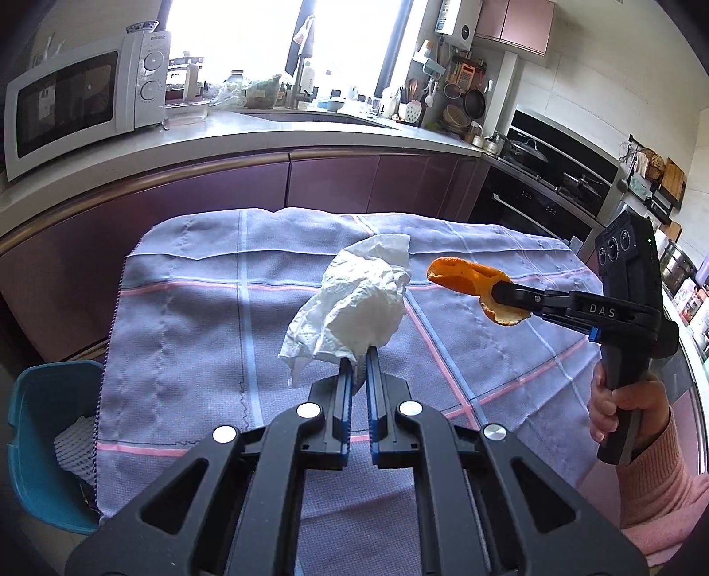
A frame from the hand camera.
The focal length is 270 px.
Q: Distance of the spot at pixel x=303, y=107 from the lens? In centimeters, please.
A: About 96.8 cm.
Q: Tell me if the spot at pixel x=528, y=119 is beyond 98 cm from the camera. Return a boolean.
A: true
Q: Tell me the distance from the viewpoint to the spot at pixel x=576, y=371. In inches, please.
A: I'd say 10.2 in.
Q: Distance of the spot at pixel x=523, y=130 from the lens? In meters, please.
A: It's roughly 1.524 m from the lens.
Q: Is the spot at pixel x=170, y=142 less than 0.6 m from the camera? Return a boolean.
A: true
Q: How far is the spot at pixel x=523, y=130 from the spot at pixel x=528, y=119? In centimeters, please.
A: The distance is about 11.2 cm.
